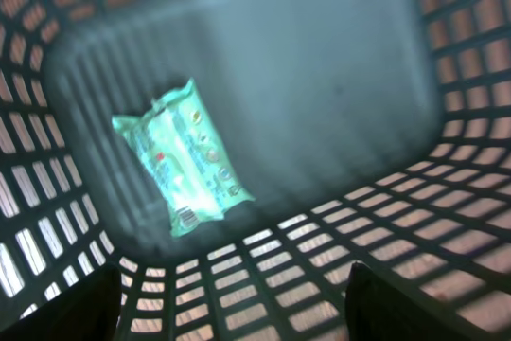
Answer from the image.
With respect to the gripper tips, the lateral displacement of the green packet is 5.2 cm to the left.
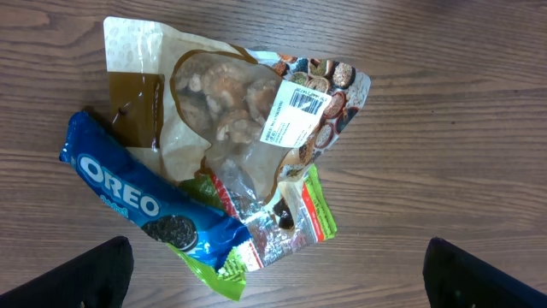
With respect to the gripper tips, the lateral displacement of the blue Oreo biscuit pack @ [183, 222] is 7.5 cm to the left.
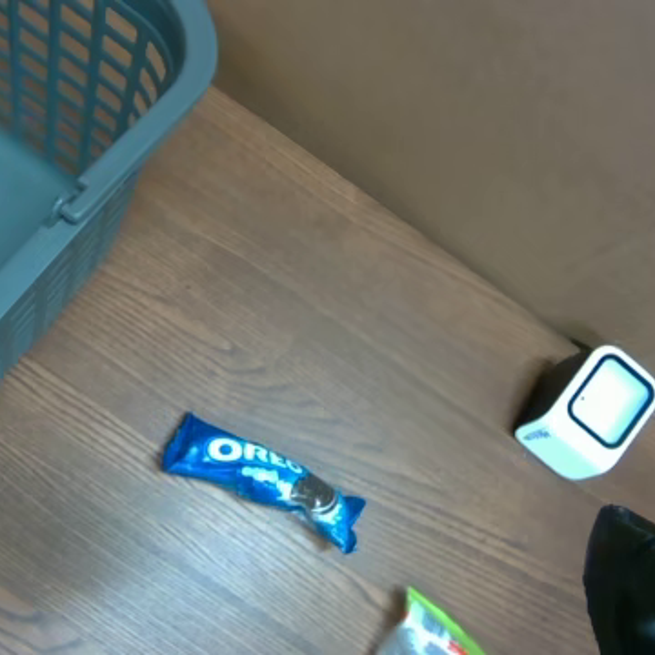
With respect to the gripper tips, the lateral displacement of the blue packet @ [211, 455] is 5.0 cm to the left.
